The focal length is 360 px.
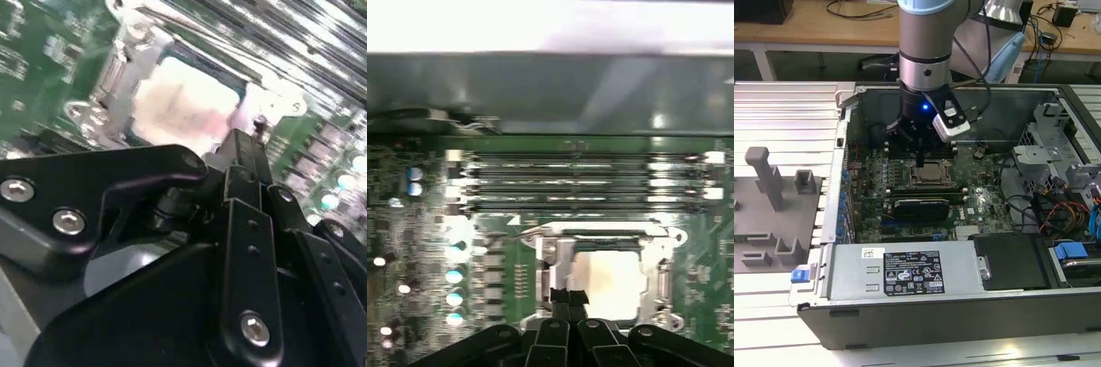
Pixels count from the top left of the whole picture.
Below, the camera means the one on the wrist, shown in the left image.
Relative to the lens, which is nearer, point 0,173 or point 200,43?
point 0,173

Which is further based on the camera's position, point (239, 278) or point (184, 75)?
point (184, 75)

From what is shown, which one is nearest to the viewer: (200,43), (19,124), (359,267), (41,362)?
(41,362)

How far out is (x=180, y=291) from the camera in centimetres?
7.4

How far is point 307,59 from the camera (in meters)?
0.16

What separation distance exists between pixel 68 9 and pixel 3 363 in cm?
27.0

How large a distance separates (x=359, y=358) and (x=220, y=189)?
0.202 feet

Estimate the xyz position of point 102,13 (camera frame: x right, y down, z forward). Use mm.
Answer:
(-36, -77, 164)

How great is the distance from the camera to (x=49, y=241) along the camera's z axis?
2.66 inches

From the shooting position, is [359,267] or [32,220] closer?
[32,220]

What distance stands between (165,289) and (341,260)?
60 millimetres

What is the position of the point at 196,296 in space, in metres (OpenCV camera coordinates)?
(0.003, 0.023, 0.074)

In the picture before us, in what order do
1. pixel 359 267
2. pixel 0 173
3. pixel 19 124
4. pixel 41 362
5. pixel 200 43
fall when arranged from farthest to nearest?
1. pixel 19 124
2. pixel 200 43
3. pixel 359 267
4. pixel 0 173
5. pixel 41 362

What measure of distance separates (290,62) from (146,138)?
0.260 feet

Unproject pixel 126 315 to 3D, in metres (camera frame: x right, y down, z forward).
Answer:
(-0.010, 0.023, 0.065)

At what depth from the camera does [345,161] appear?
0.19m

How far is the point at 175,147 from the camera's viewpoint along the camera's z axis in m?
0.11

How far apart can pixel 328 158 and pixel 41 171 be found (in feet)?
0.51

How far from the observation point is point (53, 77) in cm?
18.0

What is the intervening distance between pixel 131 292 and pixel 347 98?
0.496 ft

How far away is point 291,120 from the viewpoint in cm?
18.1

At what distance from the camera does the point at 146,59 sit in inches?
6.52

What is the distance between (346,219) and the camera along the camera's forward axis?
0.21 m
